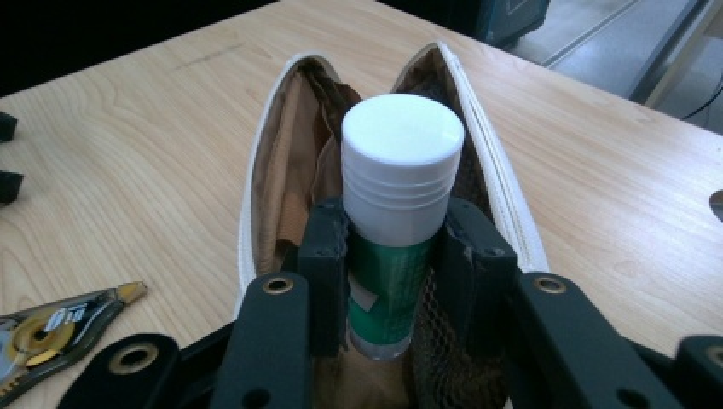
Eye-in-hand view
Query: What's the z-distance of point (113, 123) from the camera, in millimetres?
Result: 337 mm
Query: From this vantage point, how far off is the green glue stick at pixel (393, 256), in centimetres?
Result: 8.7 cm
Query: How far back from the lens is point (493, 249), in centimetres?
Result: 7.4 cm
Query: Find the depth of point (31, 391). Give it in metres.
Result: 0.190 m
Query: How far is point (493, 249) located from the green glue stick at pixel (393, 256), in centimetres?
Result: 2.3 cm
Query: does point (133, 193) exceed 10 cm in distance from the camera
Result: Yep
